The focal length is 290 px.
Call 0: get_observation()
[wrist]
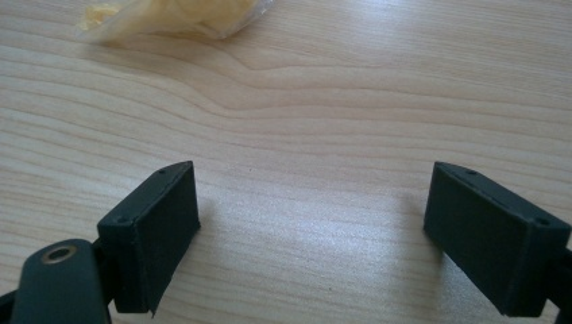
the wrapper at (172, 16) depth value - 14 cm
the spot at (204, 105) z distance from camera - 13 cm
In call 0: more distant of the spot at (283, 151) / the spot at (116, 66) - the spot at (116, 66)
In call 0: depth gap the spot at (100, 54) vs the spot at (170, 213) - 7 cm
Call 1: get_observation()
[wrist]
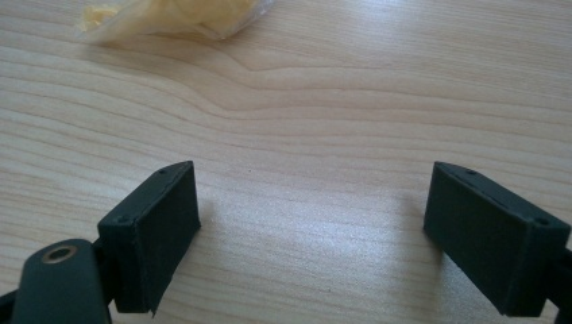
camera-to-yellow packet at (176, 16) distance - 13 cm
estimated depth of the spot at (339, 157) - 12 cm
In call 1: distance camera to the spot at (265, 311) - 9 cm
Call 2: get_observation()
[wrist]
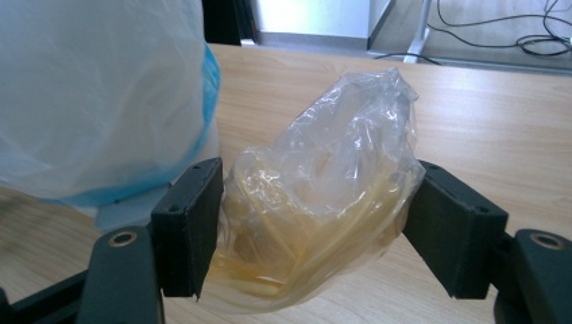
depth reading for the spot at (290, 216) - 8 cm
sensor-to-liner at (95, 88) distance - 17 cm
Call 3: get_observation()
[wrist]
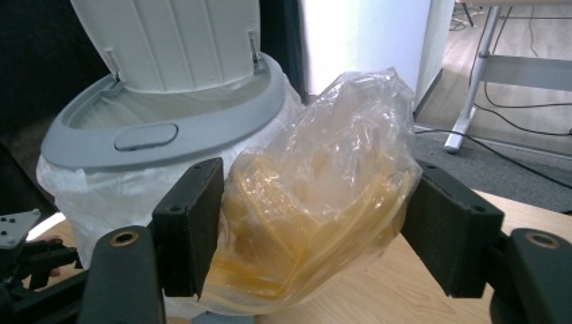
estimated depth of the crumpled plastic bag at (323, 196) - 8 cm
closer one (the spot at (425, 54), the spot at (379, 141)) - the spot at (379, 141)
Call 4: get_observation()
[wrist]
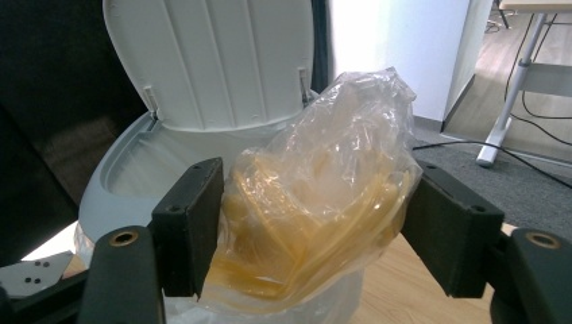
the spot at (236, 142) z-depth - 30 cm
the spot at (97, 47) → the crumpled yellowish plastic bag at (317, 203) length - 120 cm
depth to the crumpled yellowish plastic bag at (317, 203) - 8 cm
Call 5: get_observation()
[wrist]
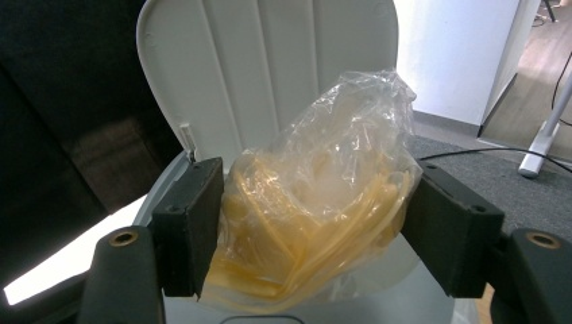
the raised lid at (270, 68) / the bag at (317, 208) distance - 14 cm
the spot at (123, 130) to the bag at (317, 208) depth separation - 100 cm
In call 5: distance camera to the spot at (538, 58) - 221 cm
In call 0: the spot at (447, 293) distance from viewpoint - 9 cm
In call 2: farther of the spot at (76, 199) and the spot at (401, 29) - the spot at (401, 29)
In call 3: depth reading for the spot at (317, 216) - 8 cm
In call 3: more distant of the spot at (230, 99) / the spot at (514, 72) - the spot at (514, 72)
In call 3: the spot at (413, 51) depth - 156 cm
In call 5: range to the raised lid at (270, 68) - 20 cm
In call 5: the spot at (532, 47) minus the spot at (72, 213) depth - 131 cm
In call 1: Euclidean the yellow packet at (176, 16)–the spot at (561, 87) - 18 cm
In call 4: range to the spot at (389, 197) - 8 cm
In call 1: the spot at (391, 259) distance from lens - 10 cm
